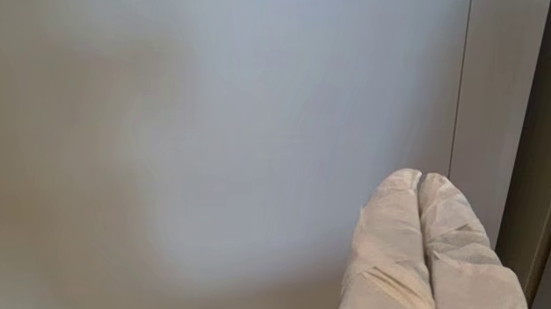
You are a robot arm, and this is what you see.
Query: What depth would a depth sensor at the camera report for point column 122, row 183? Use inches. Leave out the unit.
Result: 15.3
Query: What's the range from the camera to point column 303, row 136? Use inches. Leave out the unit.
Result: 15.9
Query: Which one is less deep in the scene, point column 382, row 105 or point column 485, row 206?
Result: point column 382, row 105
